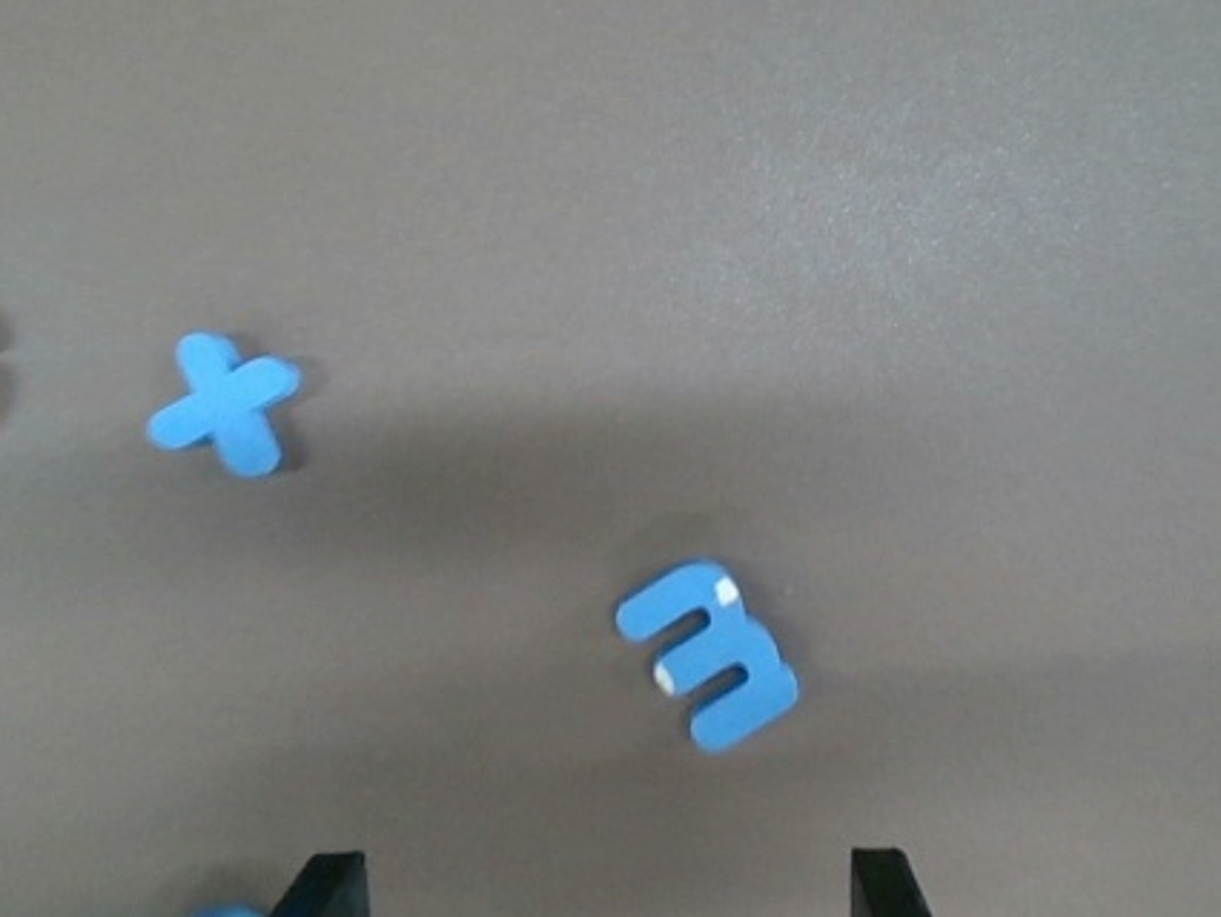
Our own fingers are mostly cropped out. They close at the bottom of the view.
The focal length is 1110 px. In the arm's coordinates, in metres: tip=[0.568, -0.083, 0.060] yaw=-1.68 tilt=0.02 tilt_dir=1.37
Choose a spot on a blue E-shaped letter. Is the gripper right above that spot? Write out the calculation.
Blue E-shaped letter: pixel (709, 651)
Going straight down, the gripper lands at: (633, 740)
Gap right in the picture ≈ 0.016 m
Gap up in the picture ≈ 0.020 m
Picture right, in the arm's axes = (cos(yaw), sin(yaw)) = (cos(-1.68), sin(-1.68)) = (-0.109, -0.994)
Picture up, in the arm's axes = (-sin(yaw), cos(yaw)) = (0.994, -0.109)
Move = gap right × picture right + gap up × picture up = 0.016 × (-0.109, -0.994) + 0.020 × (0.994, -0.109) = (0.018, -0.018) m
New position = tip + move = (0.568, -0.083) + (0.018, -0.018) = (0.586, -0.101) m
Length of the move = √(0.018² + (-0.018)²) = 0.025 m
Lined up (within 0.02 m)? 0.025 ≥ 0.02, so no
